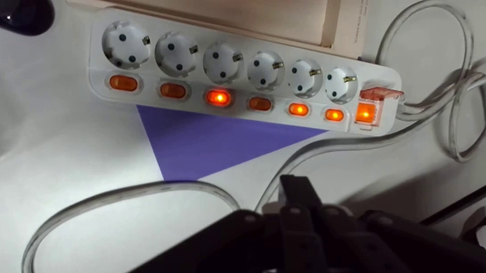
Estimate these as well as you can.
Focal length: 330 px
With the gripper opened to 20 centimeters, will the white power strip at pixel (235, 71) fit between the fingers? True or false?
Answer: true
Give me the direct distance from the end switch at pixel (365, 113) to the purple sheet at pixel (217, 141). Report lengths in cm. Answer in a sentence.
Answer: Measured in 3D, the distance from the end switch at pixel (365, 113) to the purple sheet at pixel (217, 141) is 16 centimeters.
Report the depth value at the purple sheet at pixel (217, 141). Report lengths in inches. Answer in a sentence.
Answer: From the lens, the purple sheet at pixel (217, 141) is about 14 inches away.
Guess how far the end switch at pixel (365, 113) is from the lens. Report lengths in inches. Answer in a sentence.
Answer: The distance from the camera to the end switch at pixel (365, 113) is 14 inches.
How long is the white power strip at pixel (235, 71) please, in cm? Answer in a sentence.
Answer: Lengthwise, the white power strip at pixel (235, 71) comes in at around 31 centimeters.
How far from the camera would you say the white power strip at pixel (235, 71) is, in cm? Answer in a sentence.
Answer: The depth of the white power strip at pixel (235, 71) is 32 centimeters.
